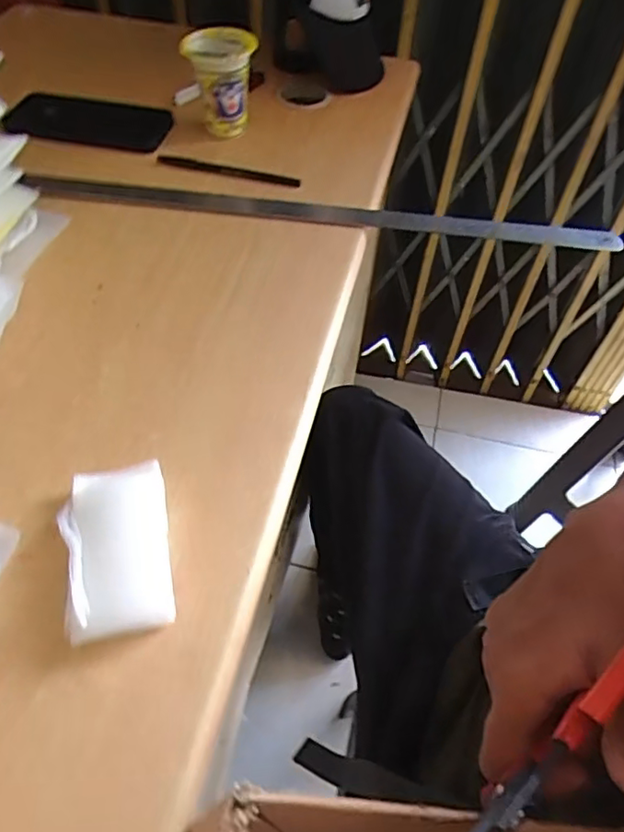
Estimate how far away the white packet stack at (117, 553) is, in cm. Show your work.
Opposite edges: (107, 472), (121, 635)
Physical size ≈ 9.2 cm
Apparent size = sqrt((121 - 107)^2 + (635 - 472)^2) = 164 px
Focal length ≈ 580 px
Depth = focal length * physical size / apparent size = 580 * 9.2 / 164 = 32.5 cm
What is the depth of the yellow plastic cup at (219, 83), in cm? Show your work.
Opposite edges: (219, 26), (219, 138)
Physical size ≈ 11.2 cm
Apparent size = 138 - 26 = 112 px
Depth = focal length * physical size / apparent size = 580 * 11.2 / 112 = 58.0 cm
